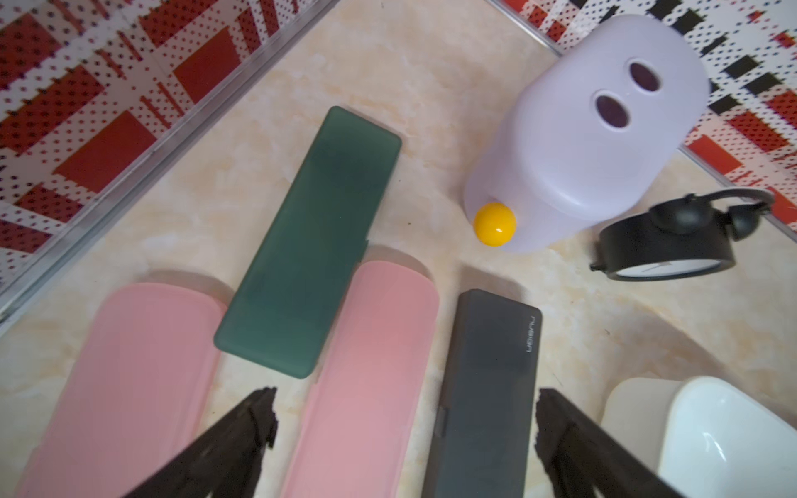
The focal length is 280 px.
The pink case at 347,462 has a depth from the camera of 20.5 cm.
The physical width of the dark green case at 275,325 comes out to 6.7 cm.
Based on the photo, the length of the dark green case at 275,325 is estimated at 19.4 cm.
